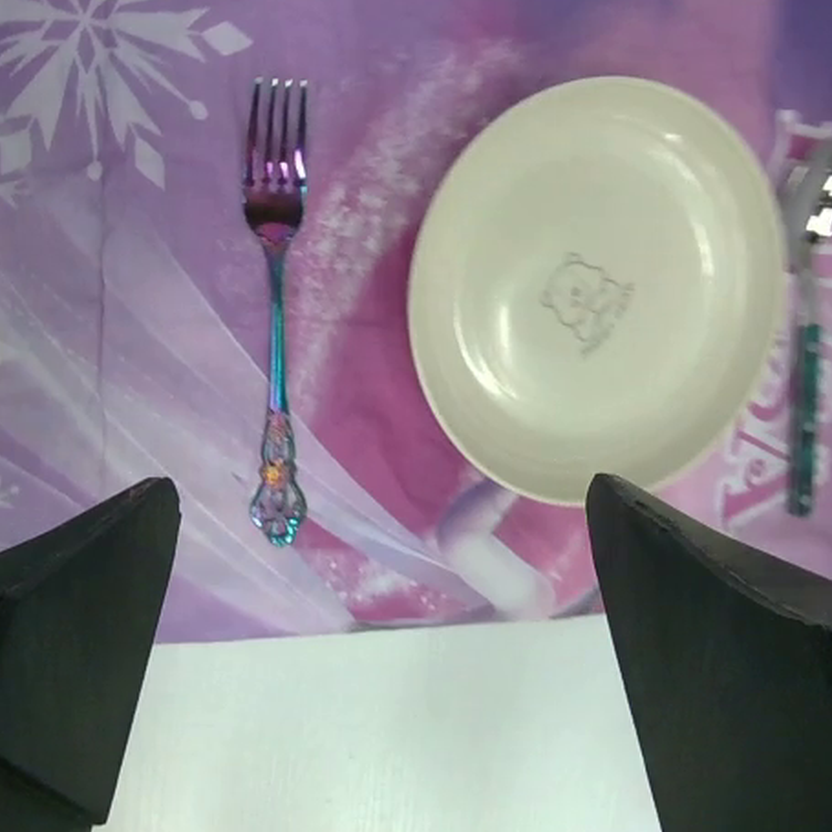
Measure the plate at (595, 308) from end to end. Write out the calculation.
Real span ≈ 20.1 cm
Opposite edges: (510, 489), (679, 94)
Apparent span = sqrt((679 - 510)^2 + (489 - 94)^2) = 430 px
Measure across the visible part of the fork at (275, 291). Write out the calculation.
Real span ≈ 20.4 cm
Opposite edges: (275, 79), (275, 543)
Apparent span = 543 - 79 = 464 px
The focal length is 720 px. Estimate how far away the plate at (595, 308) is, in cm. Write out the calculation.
Depth = focal length * real span / apparent span = 720 * 20.1 / 430 = 33.7 cm
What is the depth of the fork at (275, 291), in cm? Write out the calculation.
Depth = focal length * real span / apparent span = 720 * 20.4 / 464 = 31.7 cm
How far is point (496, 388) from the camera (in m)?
0.35
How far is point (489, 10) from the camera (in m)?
0.32
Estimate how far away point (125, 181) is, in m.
0.29
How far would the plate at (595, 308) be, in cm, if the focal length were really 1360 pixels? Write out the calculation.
Depth = focal length * real span / apparent span = 1360 * 20.1 / 430 = 63.6 cm
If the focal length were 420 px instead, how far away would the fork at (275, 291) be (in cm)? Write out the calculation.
Depth = focal length * real span / apparent span = 420 * 20.4 / 464 = 18.5 cm
